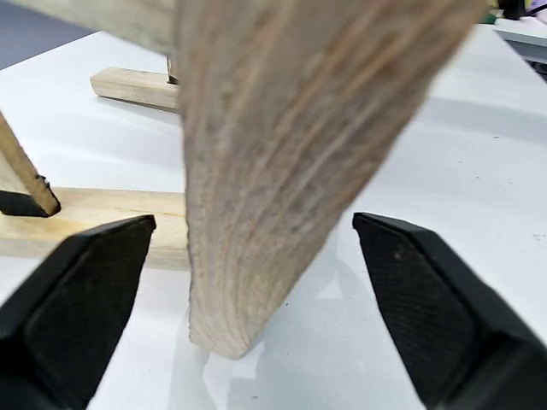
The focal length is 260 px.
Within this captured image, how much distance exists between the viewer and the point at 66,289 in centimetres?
5.7

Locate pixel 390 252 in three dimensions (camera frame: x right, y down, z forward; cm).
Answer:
(3.4, 1.0, 7.4)

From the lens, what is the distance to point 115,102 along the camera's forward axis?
28.8 cm

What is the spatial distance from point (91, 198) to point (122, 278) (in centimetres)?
10.5

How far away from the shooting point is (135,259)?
84mm

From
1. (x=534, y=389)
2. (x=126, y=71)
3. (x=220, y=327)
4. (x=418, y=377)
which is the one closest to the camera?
(x=534, y=389)

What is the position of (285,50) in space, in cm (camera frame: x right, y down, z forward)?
(0.2, -3.0, 4.7)

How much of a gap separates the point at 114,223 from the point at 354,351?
116 mm

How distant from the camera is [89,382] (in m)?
0.063

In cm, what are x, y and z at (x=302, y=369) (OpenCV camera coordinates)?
(1.4, 6.9, 11.7)

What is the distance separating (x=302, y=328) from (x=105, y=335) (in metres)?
0.087

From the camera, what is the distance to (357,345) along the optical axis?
125 millimetres

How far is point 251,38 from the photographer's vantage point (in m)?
0.047

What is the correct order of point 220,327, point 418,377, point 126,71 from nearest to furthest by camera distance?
point 418,377, point 220,327, point 126,71

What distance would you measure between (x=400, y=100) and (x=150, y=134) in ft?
0.811

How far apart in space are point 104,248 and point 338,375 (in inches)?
4.22

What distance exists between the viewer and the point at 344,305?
0.138m

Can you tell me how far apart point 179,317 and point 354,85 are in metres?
0.125

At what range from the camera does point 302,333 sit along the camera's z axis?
0.417ft

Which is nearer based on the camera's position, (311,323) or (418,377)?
(418,377)

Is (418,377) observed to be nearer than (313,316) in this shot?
Yes

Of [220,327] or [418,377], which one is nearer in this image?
[418,377]

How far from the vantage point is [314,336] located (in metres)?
0.126
